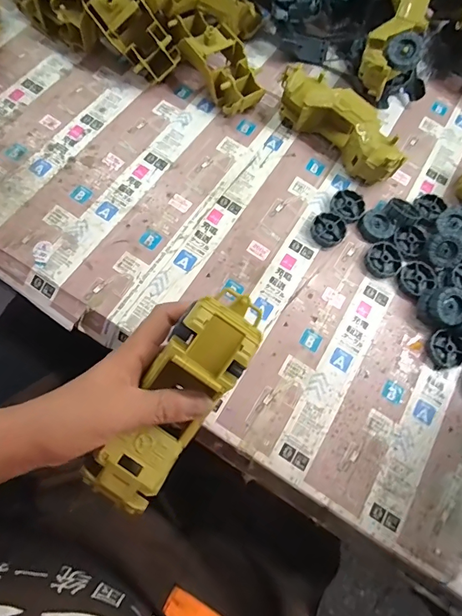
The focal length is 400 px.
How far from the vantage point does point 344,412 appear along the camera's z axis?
1.293 ft

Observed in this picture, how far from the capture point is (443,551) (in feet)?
1.21

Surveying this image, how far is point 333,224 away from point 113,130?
11.09 inches

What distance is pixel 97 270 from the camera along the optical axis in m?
0.41

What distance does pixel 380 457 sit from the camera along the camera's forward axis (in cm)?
38.7

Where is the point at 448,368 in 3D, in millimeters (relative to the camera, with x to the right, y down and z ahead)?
(225, 62, 419)

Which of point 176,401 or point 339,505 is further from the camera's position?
point 339,505

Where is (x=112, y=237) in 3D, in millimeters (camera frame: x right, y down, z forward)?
(-126, -76, 420)

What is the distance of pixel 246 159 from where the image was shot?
0.46 meters

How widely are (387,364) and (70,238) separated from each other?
0.36m

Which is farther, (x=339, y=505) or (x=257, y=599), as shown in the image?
(x=257, y=599)

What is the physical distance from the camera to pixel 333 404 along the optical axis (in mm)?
395

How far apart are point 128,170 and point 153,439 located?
0.30 m

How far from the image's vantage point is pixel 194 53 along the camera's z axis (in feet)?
1.50

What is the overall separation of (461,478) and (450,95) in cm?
48.3

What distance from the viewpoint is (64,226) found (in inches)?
16.53

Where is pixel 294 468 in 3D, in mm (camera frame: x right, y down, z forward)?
(58, 147, 375)

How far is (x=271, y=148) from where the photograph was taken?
0.47 meters

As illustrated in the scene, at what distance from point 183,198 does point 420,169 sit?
300 millimetres

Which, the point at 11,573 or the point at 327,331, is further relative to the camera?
the point at 327,331

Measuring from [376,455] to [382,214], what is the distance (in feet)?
0.85

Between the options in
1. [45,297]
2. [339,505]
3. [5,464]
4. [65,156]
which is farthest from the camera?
[65,156]

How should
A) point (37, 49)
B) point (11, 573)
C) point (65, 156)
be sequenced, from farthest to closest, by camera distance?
point (37, 49) → point (65, 156) → point (11, 573)
